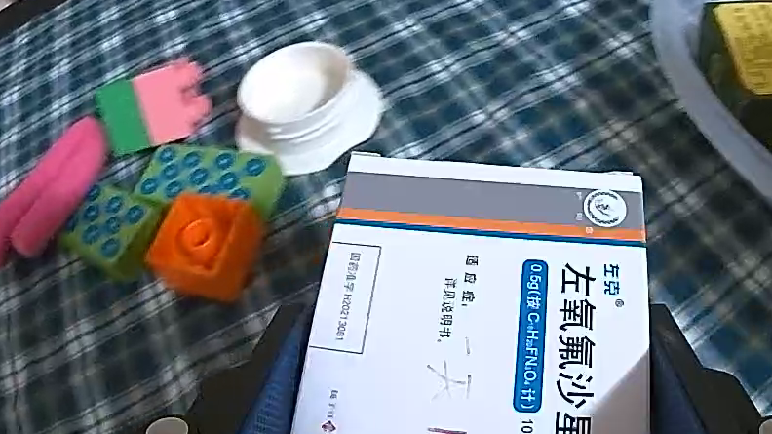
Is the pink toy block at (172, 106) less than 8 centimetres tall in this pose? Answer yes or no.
Yes.
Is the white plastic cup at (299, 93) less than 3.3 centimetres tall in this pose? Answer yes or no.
Yes.
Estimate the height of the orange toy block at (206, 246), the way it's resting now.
Around 2.2 centimetres.
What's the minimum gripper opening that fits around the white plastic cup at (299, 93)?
Around 4.9 centimetres.
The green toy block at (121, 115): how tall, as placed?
Around 3.8 centimetres.
